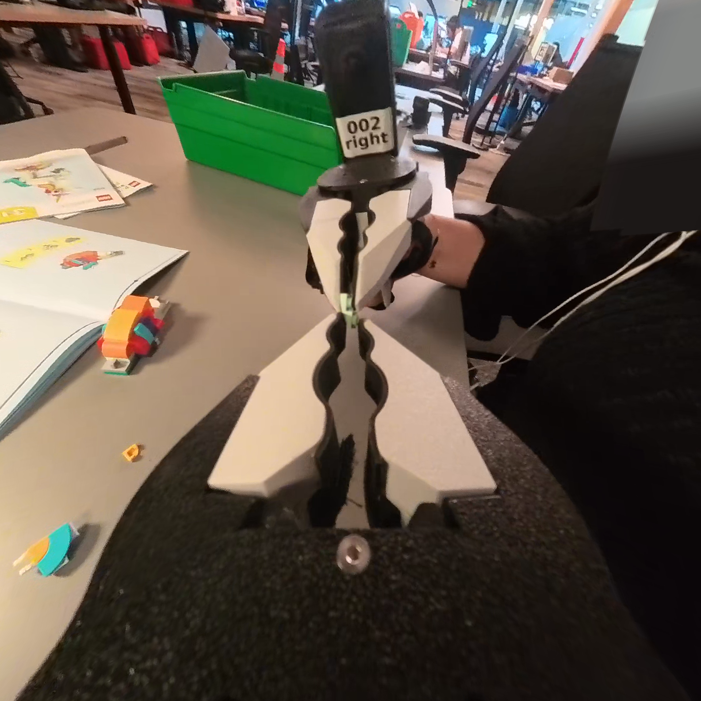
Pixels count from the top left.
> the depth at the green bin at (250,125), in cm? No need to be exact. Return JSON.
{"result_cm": 41}
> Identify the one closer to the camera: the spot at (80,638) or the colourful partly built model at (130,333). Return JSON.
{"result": "spot at (80,638)"}
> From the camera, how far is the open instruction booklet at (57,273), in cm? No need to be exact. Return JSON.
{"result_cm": 26}
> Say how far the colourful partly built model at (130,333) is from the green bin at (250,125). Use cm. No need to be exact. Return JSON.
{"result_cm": 36}
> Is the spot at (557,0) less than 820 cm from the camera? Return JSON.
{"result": true}
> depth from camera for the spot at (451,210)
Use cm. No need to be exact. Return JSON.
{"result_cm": 56}
